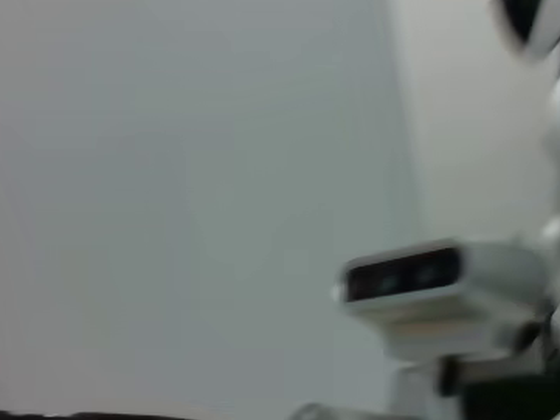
**Question:** Pixel 498,219 is it farther from camera than pixel 41,377? (yes/no)
**Answer:** yes

**Question:** Tell me how far into the scene pixel 191,400 sits, measured from the camera.
**Answer:** about 81.6 centimeters

**Question:** what depth is pixel 69,347 at
**Answer:** about 82.0 centimeters

**Question:** If I'm looking through this camera, how far away is pixel 72,240?
**Answer:** about 81.5 centimeters

**Question:** What's the z-distance of pixel 205,392 from the camera?
**Answer:** about 81.2 centimeters

**Question:** Give the depth of pixel 317,389 relative to the camera.
**Answer:** about 80.6 centimeters

**Question:** how far is pixel 205,392 from pixel 317,389 in real life
**Answer:** about 9.6 centimeters

